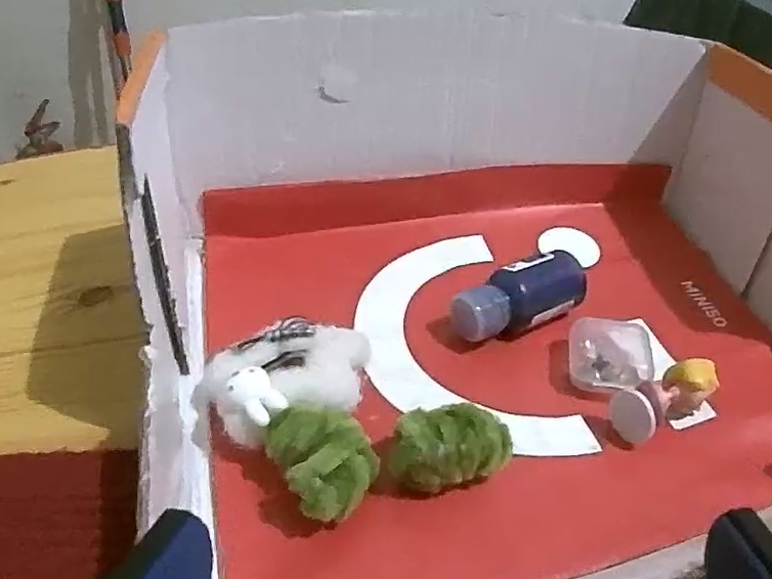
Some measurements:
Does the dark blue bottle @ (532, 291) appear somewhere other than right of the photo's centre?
no
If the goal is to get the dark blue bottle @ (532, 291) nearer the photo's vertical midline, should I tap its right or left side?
right
